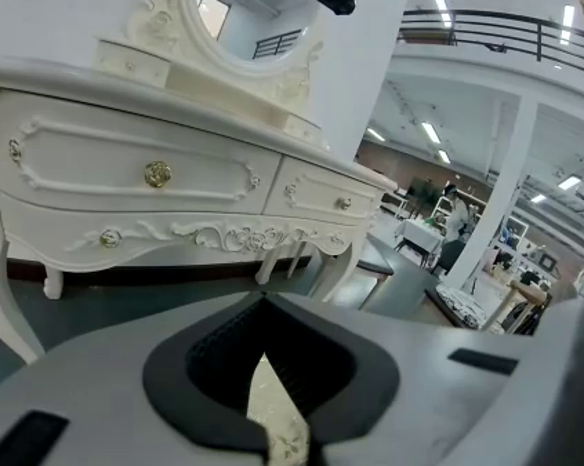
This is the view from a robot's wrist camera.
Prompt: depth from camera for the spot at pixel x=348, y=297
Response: Somewhere near 1.50 metres.

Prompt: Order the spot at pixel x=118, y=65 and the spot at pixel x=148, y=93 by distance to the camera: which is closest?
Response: That's the spot at pixel x=148, y=93.

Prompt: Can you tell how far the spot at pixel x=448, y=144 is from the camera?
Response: Approximately 4.61 metres.

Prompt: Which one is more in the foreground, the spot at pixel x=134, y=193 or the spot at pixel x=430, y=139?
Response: The spot at pixel x=134, y=193 is nearer the lens.

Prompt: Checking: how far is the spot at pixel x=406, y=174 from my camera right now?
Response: The camera is 5.97 metres from the spot at pixel x=406, y=174.

